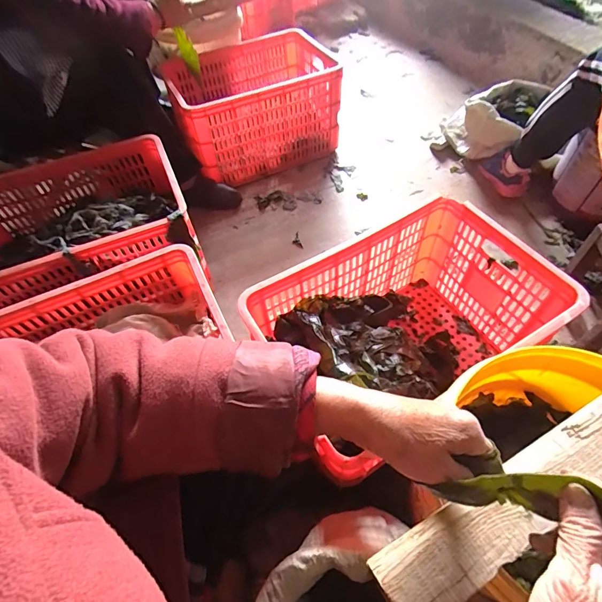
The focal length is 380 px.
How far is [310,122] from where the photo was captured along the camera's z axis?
1.26 metres

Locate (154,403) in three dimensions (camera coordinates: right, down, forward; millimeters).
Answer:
(-107, 74, 275)

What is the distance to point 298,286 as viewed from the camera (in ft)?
2.45

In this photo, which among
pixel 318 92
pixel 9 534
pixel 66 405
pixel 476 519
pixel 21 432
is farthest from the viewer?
pixel 318 92

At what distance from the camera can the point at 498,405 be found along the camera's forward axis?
635 millimetres

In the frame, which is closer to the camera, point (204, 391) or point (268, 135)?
point (204, 391)

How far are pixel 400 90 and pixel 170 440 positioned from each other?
70.59 inches

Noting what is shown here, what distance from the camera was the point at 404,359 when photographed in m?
0.75

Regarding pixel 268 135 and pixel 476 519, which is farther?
pixel 268 135

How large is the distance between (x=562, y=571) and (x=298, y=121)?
1.27m

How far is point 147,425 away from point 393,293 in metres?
0.80

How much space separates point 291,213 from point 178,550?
1060 mm

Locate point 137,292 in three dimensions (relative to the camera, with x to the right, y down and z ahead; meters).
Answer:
(-0.348, -0.018, 0.804)

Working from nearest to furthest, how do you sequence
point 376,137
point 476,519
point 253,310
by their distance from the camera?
point 476,519, point 253,310, point 376,137

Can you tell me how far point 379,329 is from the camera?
0.82 m

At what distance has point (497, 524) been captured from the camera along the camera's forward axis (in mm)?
353

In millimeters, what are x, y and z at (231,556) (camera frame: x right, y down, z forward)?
(-133, 486, 721)

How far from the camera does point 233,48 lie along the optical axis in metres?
1.27

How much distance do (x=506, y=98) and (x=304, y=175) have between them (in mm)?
734

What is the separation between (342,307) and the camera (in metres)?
0.84

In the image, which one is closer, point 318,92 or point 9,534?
point 9,534

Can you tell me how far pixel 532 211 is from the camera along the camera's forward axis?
122.5cm

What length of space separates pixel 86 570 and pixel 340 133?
58.20 inches
